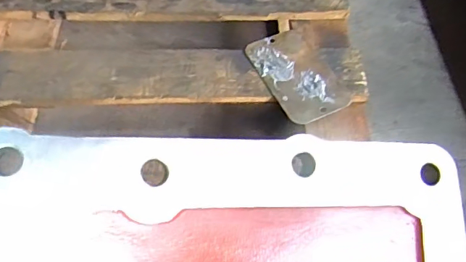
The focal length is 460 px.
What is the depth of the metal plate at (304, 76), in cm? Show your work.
Edge pixels: (270, 35), (325, 116)
True span ≈ 11.5 cm
Span in pixels = √((325 − 270)² + (116 − 35)²) = 98 px
Depth = focal length × true span / span in pixels = 460 × 11.5 / 98 = 54.0 cm
